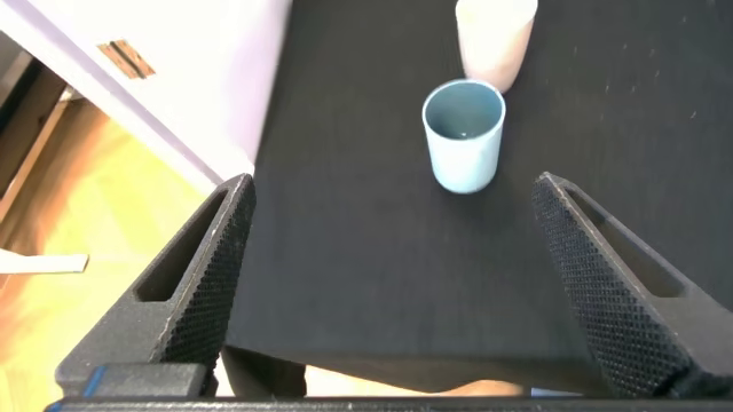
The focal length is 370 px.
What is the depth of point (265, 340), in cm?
37.7
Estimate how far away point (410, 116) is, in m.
0.47
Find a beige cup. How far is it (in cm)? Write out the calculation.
Location: (495, 21)
Opposite edges: (460, 46), (526, 46)
Size in the image = 526 - 460 = 66 px
Real size ≈ 6.6 cm
Distance from the camera = focal length · real size / size in the image = 370 · 6.6 / 66 = 37.0 cm
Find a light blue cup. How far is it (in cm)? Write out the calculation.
Location: (464, 108)
Opposite edges: (464, 79), (464, 192)
Size in the image = 192 - 79 = 113 px
Real size ≈ 11.2 cm
Distance from the camera = focal length · real size / size in the image = 370 · 11.2 / 113 = 36.7 cm
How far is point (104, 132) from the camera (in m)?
1.82
